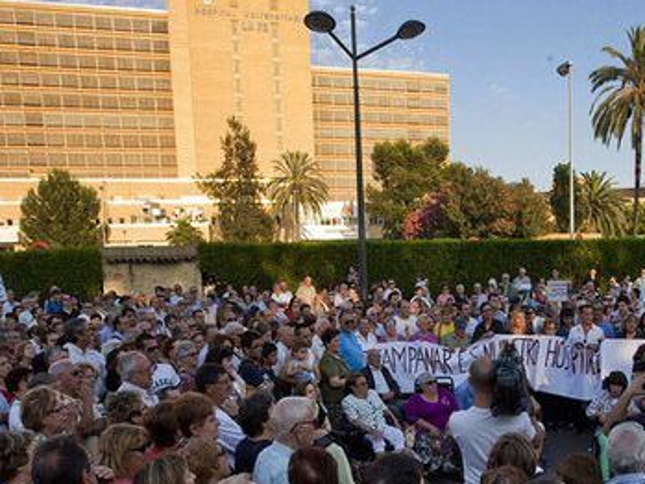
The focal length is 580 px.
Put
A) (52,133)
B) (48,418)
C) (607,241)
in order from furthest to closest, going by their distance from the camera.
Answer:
1. (52,133)
2. (607,241)
3. (48,418)

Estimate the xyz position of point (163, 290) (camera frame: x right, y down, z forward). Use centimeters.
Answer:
(-388, 124, 1613)

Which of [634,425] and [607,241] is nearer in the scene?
[634,425]

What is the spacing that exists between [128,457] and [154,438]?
52 cm

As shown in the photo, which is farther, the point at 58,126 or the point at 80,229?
the point at 58,126

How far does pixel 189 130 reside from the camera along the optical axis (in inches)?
3264

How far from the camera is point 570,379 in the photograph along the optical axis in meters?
7.31

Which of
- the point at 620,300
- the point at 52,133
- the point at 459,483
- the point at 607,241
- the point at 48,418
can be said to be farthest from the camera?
the point at 52,133

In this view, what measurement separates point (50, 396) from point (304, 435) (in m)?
1.71

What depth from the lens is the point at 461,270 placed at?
975 inches

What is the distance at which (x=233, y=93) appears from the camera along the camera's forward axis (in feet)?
274

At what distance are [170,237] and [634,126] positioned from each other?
1788 inches

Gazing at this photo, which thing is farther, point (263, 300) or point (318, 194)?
point (318, 194)

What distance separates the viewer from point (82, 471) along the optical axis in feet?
9.29

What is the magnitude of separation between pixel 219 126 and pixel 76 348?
77540mm

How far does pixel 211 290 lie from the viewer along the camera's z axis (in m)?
20.9

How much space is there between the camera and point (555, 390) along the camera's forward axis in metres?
7.43

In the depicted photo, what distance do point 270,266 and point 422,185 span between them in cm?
3957

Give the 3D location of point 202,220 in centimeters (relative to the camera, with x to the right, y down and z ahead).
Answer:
(-1232, -235, 6720)

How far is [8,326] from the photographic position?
10.4 meters

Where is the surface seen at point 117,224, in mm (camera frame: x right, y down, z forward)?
(-21934, -2034, 71084)

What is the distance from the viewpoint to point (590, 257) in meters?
24.4

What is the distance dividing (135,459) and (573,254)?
79.7ft
